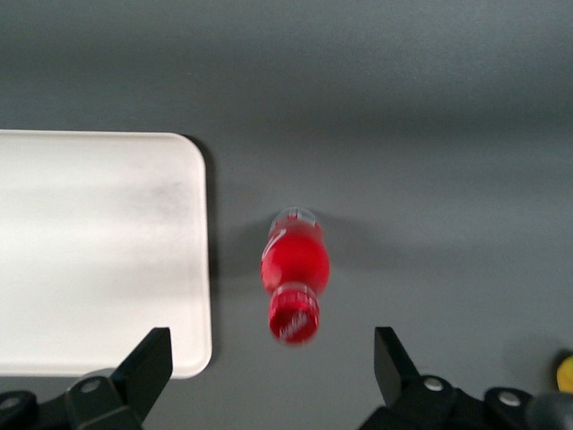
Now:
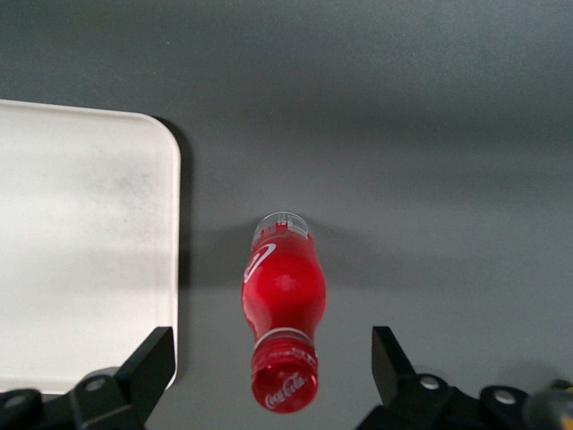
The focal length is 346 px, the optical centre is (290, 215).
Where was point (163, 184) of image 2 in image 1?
[191, 190]
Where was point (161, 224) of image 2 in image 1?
[192, 224]
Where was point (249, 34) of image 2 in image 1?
[255, 60]
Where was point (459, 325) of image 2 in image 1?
[461, 300]
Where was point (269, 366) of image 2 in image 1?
[281, 307]
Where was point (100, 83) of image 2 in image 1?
[137, 111]
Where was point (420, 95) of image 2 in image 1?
[405, 98]
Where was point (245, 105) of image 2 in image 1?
[256, 118]
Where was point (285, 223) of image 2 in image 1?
[295, 215]
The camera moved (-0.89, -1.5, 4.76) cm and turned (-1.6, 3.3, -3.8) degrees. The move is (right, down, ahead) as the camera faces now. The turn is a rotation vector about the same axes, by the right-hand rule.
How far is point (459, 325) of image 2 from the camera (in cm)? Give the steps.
Match in image 1: (461, 300)
Lens distortion: small
With the camera's turn undone = (461, 300) rotated by (1.6, -3.3, 3.8) degrees = (430, 298)
Shift in x = 430 - 459 = -29 px
Pixels from centre = 430 - 290 = 140 px
Depth = (focal length * move right - pixels from centre * move ahead) / shift = (346 * (-0.89) - 140 * 4.76) / (-29) = (-307.94 - 666.4) / (-29) = -974.34 / (-29) = 33.6 cm
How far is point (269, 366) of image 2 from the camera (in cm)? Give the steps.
Match in image 1: (281, 307)
Lens distortion: small
With the camera's turn undone = (281, 307) rotated by (1.6, -3.3, 3.8) degrees = (255, 296)
Shift in y = 296 - 366 = -70 px
Pixels from centre = 296 - 215 = 81 px
Depth = (focal length * move down - pixels from centre * move ahead) / shift = (346 * (-1.5) - 81 * 4.76) / (-70) = (-519 - 385.56) / (-70) = -904.56 / (-70) = 12.9 cm
